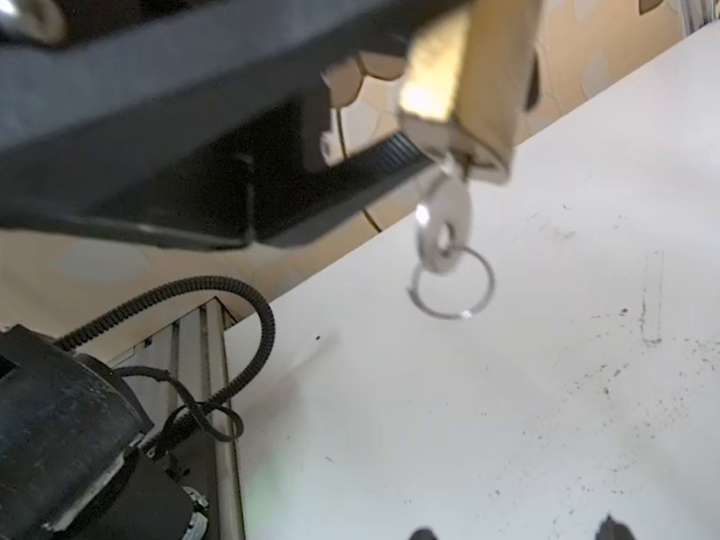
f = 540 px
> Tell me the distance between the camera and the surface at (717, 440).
About 23.4 centimetres.
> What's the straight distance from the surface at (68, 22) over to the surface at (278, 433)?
About 37.2 centimetres.
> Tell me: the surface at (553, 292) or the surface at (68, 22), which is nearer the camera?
The surface at (68, 22).
